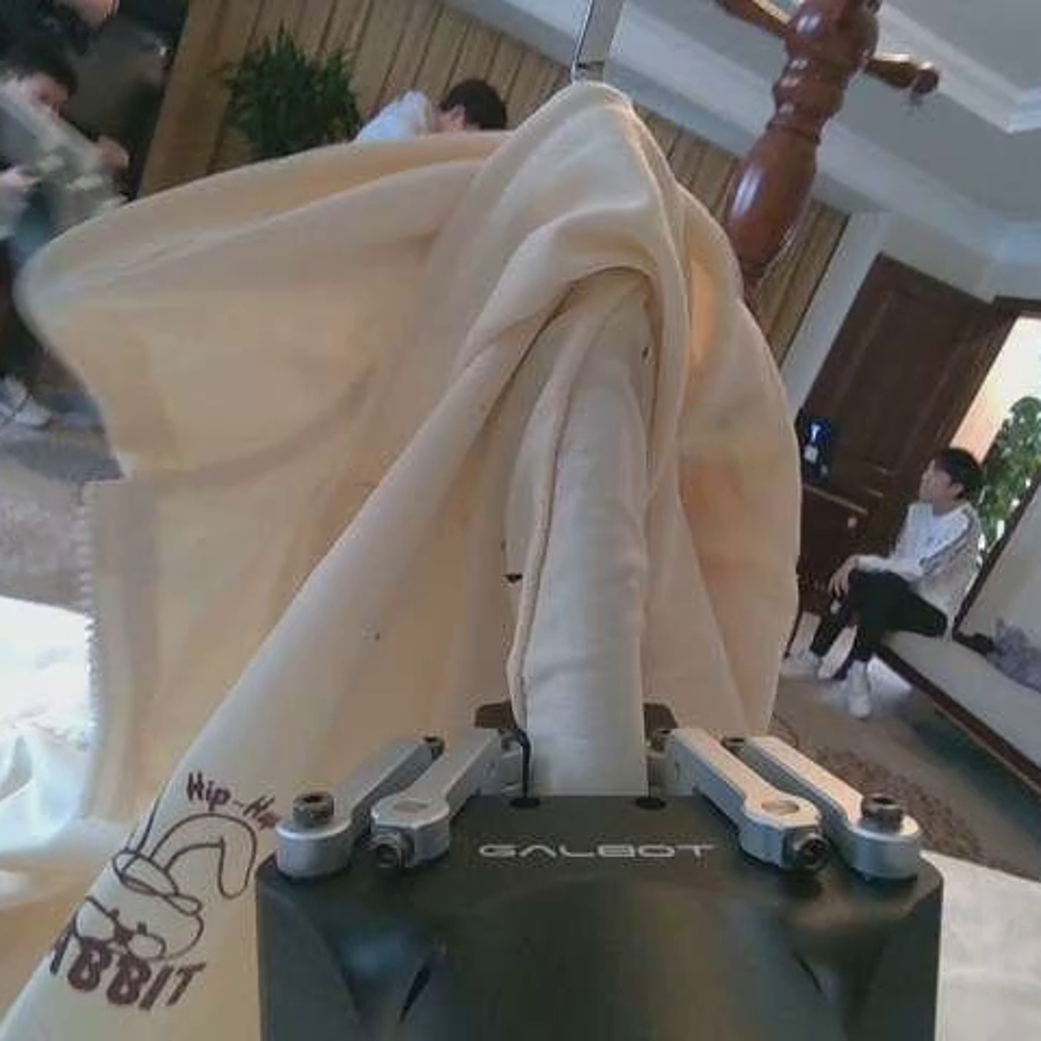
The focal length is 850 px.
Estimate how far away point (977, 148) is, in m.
3.86
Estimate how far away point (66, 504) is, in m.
2.34
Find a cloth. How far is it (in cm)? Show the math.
Pixel: (933, 554)
Opposite edges: (910, 582), (962, 504)
Span in pixels = √((962 - 910)² + (582 - 504)²) = 94 px
Actual span ≈ 41.3 cm
Depth = focal length · actual span / span in pixels = 850 · 41.3 / 94 = 373.5 cm
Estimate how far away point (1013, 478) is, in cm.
437.1
